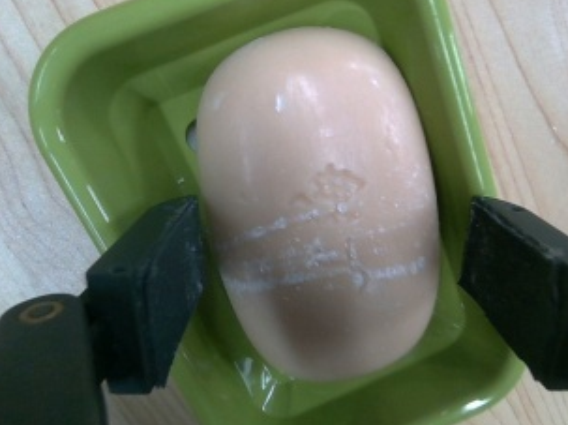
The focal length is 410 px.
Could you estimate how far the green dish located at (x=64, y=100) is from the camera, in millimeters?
85 millimeters
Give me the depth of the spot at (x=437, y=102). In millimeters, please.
86 millimeters
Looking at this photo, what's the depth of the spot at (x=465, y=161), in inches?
3 inches
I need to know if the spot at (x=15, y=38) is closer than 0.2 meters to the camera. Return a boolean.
true
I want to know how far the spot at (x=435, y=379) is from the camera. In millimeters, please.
126 millimeters
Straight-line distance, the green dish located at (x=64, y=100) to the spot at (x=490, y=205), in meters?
0.09 meters
